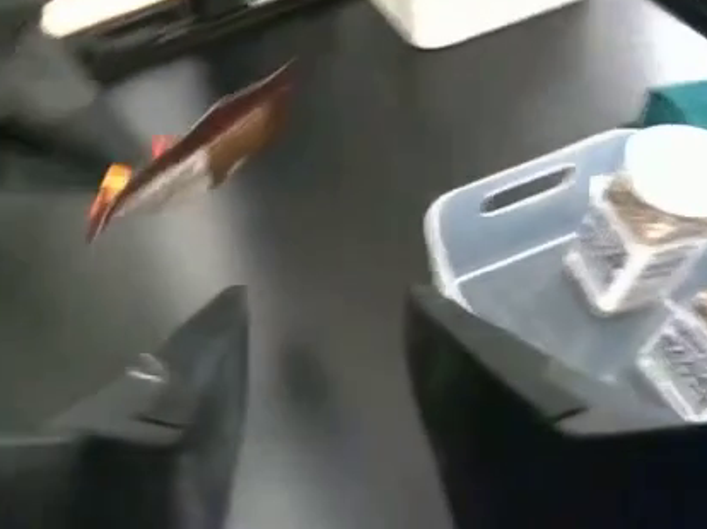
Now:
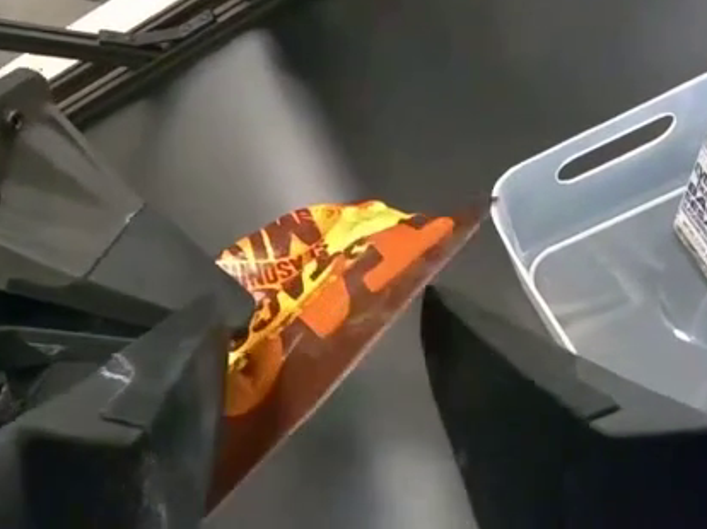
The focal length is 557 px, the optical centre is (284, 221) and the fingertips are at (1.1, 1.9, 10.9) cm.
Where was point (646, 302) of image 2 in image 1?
[541, 327]
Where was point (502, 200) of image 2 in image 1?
[436, 223]
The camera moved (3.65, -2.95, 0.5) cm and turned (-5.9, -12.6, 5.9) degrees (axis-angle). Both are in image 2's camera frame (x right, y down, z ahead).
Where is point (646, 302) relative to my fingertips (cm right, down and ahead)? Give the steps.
Match in image 1: (541, 327)
Lens distortion: small
With the camera's turn undone = (541, 327) rotated by (5.9, 12.6, -5.9) degrees = (713, 242)
Disparity in x = 713 - 646 = 67 px
Pixels from centre = 713 - 284 = 429 px
Depth = (focal length * move right - pixels from centre * move ahead) / disparity = (557 * 3.65 - 429 * 0.5) / 67 = (2033.05 - 214.5) / 67 = 1818.55 / 67 = 27.1 cm
Right of the camera ~ 17.8 cm
Down from the camera ~ 4.0 cm
From the fingertips = (right, down, depth) - fingertips = (17.8, 4.0, 27.1) - (1.1, 1.9, 10.9) = (16.7, 2.1, 16.2) cm
Between the fingers? no
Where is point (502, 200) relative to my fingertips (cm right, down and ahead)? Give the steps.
Match in image 1: (436, 223)
Lens distortion: small
With the camera's turn undone = (436, 223) rotated by (5.9, 12.6, -5.9) degrees = (576, 139)
Disparity in x = 576 - 502 = 74 px
Pixels from centre = 576 - 284 = 292 px
Depth = (focal length * move right - pixels from centre * move ahead) / disparity = (557 * 3.65 - 292 * 0.5) / 74 = (2033.05 - 146) / 74 = 1887.05 / 74 = 25.5 cm
Right of the camera = (x - centre x) * depth / focal length = (502 - 284) * 25.5 / 557 = 10.0 cm
Down from the camera = (y - centre y) * depth / focal length = (200 - 221) * 25.5 / 557 = -1.0 cm
From the fingertips = (right, down, depth) - fingertips = (10.0, -1.0, 25.5) - (1.1, 1.9, 10.9) = (8.9, -2.9, 14.6) cm
Between the fingers? no
